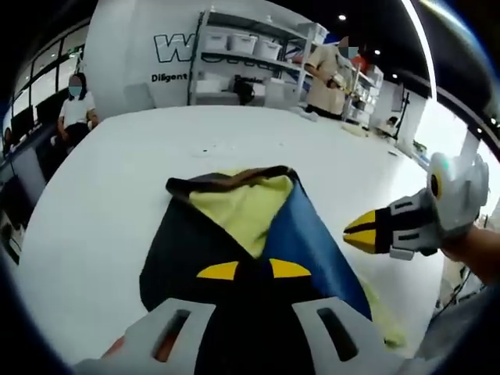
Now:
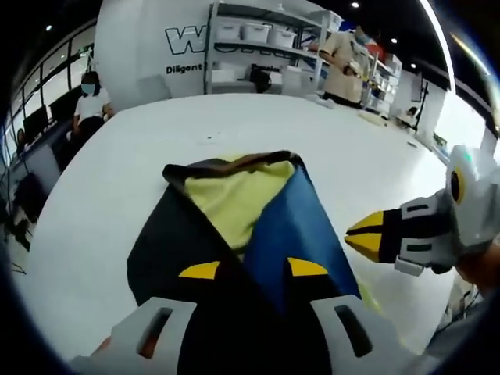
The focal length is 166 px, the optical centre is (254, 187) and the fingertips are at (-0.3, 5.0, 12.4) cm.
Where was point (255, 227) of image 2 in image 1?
[267, 239]
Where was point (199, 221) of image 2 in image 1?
[213, 233]
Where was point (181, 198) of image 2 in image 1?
[190, 211]
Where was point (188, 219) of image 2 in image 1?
[196, 230]
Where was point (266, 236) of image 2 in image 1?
[280, 246]
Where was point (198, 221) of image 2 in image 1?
[210, 233]
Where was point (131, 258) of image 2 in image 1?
[144, 273]
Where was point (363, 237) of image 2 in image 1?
[360, 233]
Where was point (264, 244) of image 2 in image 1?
[279, 253]
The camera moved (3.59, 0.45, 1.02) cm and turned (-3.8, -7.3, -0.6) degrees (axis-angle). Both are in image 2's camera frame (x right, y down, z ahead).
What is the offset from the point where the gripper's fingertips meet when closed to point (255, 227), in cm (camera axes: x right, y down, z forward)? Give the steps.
Same point in image 1: (267, 239)
Lens distortion: small
Without the rotation = (267, 239) rotated by (3.8, 7.3, 0.6) degrees = (288, 228)
Shift in x = 288 − 255 = 33 px
Pixels from centre = 288 − 254 = 34 px
Depth = (focal length × move right − pixels from centre × move ahead) ÷ shift = (166 × 3.59 − 34 × 1.02) ÷ 33 = (595.94 − 34.68) ÷ 33 = 561.26 ÷ 33 = 17.0 cm
Right of the camera = (x − centre x) × depth ÷ focal length = (255 − 254) × 17.0 ÷ 166 = 0.1 cm
Down from the camera = (y − centre y) × depth ÷ focal length = (227 − 187) × 17.0 ÷ 166 = 4.1 cm
From the fingertips = (right, down, depth) − fingertips = (0.1, 4.1, 17.0) − (-0.3, 5.0, 12.4) = (0.4, -0.9, 4.6) cm
Between the fingers? no
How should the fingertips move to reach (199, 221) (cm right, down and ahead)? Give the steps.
Same point in image 1: (213, 233)
Lens distortion: small
Without the rotation = (213, 233) rotated by (3.8, 7.3, 0.6) degrees = (235, 220)
Shift in x = 235 − 199 = 36 px
Pixels from centre = 235 − 254 = -19 px
Depth = (focal length × move right − pixels from centre × move ahead) ÷ shift = (166 × 3.59 − (-19) × 1.02) ÷ 36 = (595.94 − (-19.38)) ÷ 36 = 615.32 ÷ 36 = 17.1 cm
Right of the camera ≈ -5.9 cm
Down from the camera ≈ 3.7 cm
From the fingertips = (right, down, depth) − fingertips = (-5.9, 3.7, 17.1) − (-0.3, 5.0, 12.4) = (-5.6, -1.3, 4.7) cm
Between the fingers? no
